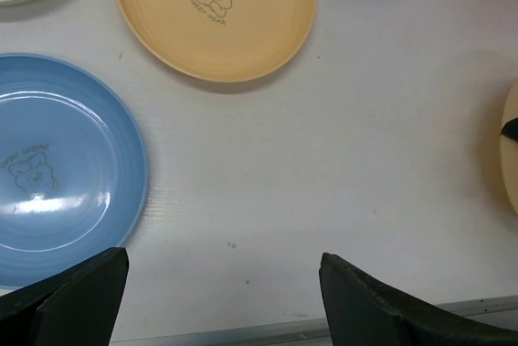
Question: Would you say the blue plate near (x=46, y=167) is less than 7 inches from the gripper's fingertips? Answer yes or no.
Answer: No

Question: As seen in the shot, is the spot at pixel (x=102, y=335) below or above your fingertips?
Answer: Below

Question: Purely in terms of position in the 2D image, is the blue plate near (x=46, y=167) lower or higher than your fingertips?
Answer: Higher

